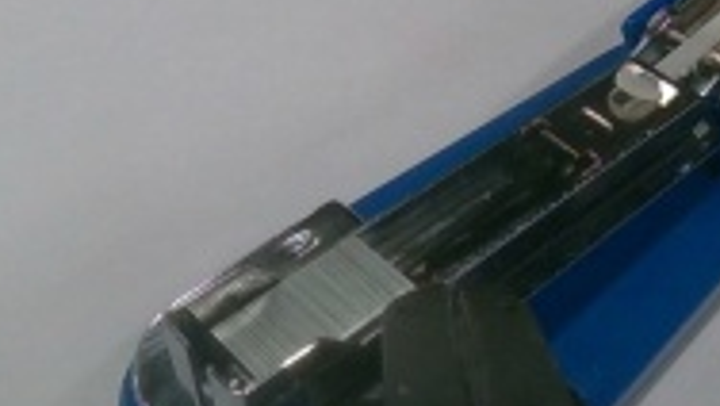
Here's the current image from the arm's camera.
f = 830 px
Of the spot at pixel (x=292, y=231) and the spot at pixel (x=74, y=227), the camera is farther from the spot at pixel (x=74, y=227).
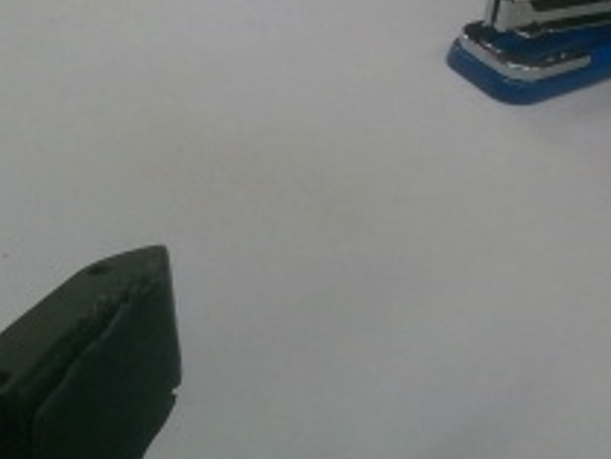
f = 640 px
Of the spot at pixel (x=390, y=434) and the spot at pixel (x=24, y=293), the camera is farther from the spot at pixel (x=24, y=293).
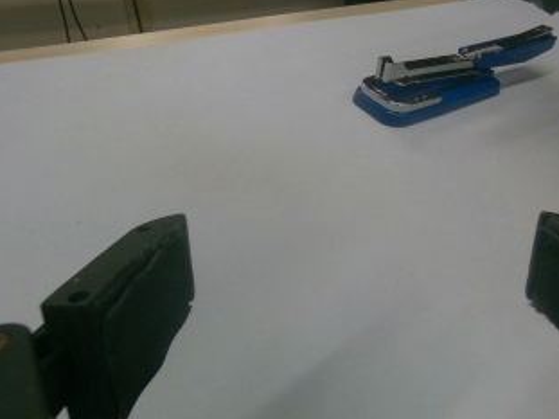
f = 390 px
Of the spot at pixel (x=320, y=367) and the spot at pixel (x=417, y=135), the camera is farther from the spot at pixel (x=417, y=135).
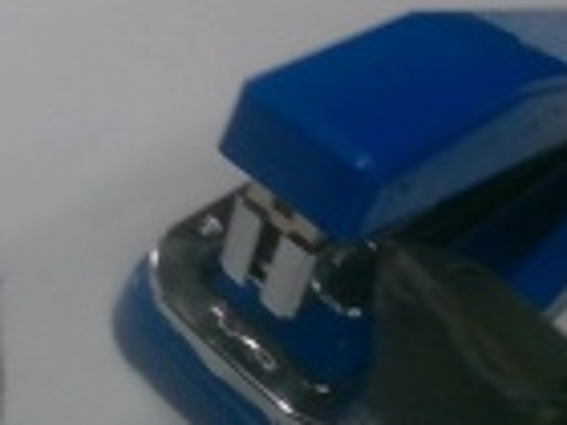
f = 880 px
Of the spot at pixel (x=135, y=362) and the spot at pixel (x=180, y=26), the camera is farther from the spot at pixel (x=180, y=26).
